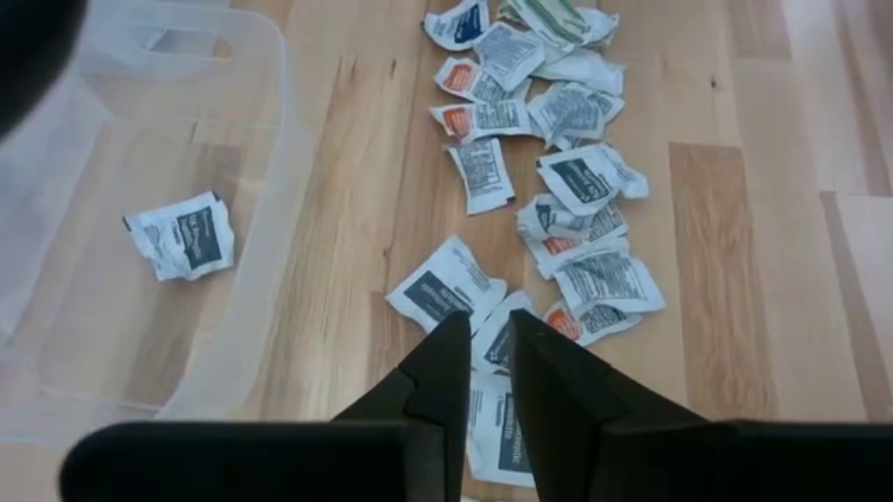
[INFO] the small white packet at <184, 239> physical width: 49 mm
